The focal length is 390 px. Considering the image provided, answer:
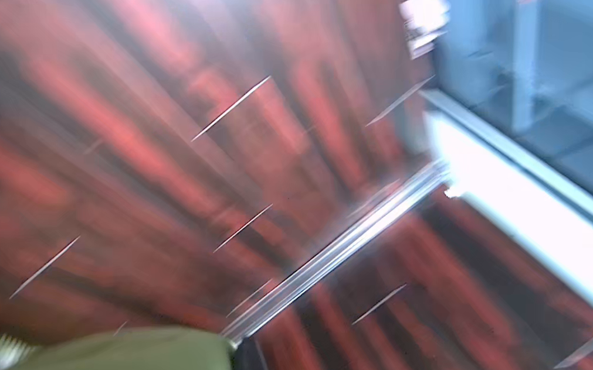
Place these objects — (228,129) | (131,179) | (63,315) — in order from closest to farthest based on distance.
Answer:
(131,179), (228,129), (63,315)

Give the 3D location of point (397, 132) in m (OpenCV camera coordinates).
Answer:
(0.179, -0.095, 0.772)

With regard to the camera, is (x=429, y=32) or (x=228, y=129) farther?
(x=429, y=32)

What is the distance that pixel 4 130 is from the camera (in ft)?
1.218

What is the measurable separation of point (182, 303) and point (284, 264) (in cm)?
23.1

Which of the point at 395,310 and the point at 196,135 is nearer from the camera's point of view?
the point at 196,135

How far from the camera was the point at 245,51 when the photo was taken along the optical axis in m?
0.473

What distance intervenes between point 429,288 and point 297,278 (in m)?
0.262

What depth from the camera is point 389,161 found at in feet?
2.722

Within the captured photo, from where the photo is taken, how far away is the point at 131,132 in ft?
1.504

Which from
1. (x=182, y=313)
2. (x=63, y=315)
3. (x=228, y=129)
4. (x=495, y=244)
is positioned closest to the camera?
(x=228, y=129)

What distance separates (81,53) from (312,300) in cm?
71.2

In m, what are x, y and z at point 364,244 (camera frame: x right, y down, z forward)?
(0.141, 0.117, 0.938)

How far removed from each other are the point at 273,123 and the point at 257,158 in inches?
2.45

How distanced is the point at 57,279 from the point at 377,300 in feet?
2.005

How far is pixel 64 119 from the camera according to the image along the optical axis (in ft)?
1.317

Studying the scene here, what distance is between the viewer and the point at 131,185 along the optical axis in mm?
512

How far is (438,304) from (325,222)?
0.246 metres

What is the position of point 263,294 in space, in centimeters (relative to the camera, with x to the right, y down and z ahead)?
(-8.1, 22.8, 92.3)

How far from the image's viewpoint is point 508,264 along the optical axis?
82.7 cm

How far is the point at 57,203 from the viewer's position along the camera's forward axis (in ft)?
1.529

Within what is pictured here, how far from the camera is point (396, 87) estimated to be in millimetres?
678

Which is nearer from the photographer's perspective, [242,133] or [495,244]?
[242,133]
